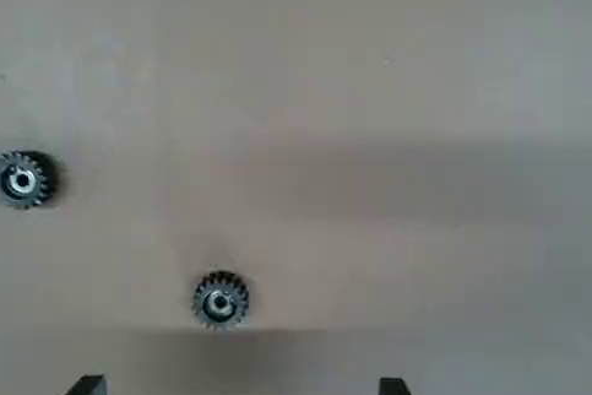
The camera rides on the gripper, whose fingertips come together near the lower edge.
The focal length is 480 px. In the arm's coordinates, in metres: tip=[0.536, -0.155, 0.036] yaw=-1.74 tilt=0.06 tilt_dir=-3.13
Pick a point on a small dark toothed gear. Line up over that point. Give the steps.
Small dark toothed gear: pixel (221, 303)
Where the gripper would land: (250, 337)
Error right in the picture: about -0.011 m
Error up in the picture: about 0.017 m
Picture right, in the arm's axes = (cos(yaw), sin(yaw)) = (cos(-1.74), sin(-1.74)) = (-0.168, -0.986)
Picture up, in the arm's axes = (-sin(yaw), cos(yaw)) = (0.986, -0.168)
Move = error right * picture right + error up * picture up = -0.011 * (-0.168, -0.986) + 0.017 * (0.986, -0.168) = (0.019, 0.008) m
Target = tip + move = (0.536, -0.155) + (0.019, 0.008) = (0.555, -0.147) m
Distance to move = sqrt(0.019^2 + 0.008^2) = 0.021 m
Already lined up (within 0.02 m)? 0.021 >= 0.02, so no
